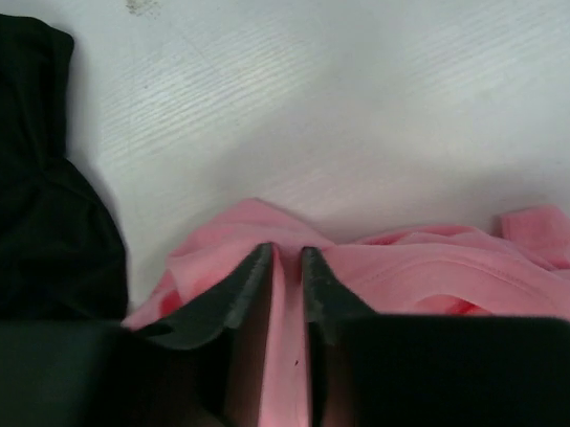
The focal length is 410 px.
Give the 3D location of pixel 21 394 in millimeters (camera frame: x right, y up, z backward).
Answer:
(-20, -14, -31)

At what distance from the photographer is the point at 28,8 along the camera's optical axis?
0.25m

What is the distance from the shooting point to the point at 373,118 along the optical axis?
9.30 inches

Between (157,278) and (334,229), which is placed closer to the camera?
(334,229)

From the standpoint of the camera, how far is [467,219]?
241 mm

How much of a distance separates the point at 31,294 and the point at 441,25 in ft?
0.98

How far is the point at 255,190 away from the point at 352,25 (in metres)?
0.11

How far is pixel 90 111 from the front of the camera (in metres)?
0.26

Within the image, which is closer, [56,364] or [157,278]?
[56,364]

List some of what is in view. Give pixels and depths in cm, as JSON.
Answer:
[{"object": "t-shirt", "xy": [441, 264], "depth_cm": 19.0}]

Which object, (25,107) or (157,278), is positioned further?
(157,278)

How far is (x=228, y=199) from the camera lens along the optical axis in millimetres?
259

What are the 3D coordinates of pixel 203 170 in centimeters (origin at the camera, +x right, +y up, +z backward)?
(-5.0, 2.7, -25.7)

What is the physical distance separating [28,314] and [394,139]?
0.814 feet

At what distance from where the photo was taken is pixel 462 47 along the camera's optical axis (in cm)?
22.1

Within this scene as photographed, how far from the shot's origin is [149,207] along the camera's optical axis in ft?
0.88

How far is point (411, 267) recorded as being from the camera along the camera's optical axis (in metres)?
0.19

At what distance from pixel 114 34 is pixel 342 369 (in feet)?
0.86
